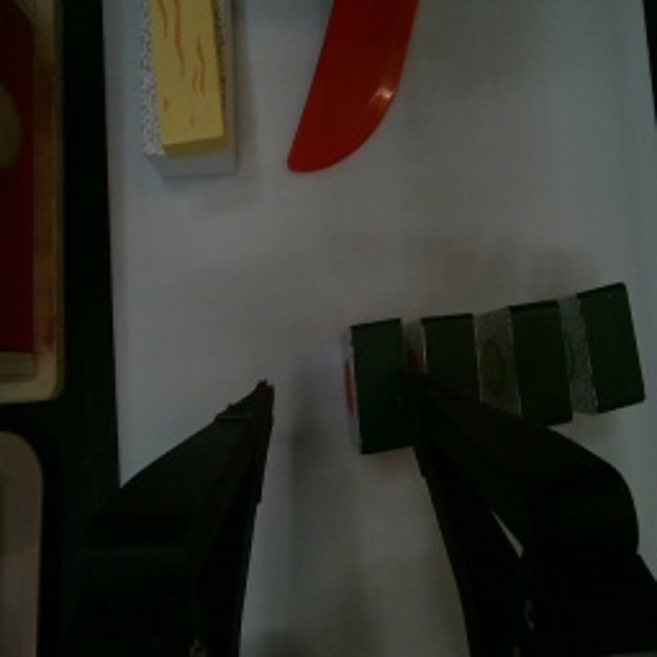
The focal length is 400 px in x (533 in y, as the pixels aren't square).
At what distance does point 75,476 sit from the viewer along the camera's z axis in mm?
182

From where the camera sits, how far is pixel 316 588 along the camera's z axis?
184mm

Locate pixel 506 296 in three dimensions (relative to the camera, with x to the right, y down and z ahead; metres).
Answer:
(0.085, -0.013, 0.192)

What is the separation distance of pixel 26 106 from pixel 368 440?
0.186 metres

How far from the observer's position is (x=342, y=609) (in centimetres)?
18.4

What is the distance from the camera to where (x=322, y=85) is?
190 mm

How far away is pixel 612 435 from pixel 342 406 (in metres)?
0.131

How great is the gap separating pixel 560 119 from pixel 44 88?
245 millimetres

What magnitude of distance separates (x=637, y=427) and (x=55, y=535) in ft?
0.907

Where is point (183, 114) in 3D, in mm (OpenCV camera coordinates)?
(-59, -66, 161)

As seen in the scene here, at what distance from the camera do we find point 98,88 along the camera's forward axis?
18.9cm

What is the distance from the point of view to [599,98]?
0.646ft

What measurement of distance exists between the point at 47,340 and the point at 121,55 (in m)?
0.106

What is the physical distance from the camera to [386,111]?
0.629 ft

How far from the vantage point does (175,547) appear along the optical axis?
70 millimetres

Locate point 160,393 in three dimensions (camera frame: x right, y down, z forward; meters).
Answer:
(-0.078, 0.021, 0.184)

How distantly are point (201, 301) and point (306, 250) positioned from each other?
0.170 ft

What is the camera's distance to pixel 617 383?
15.6 cm
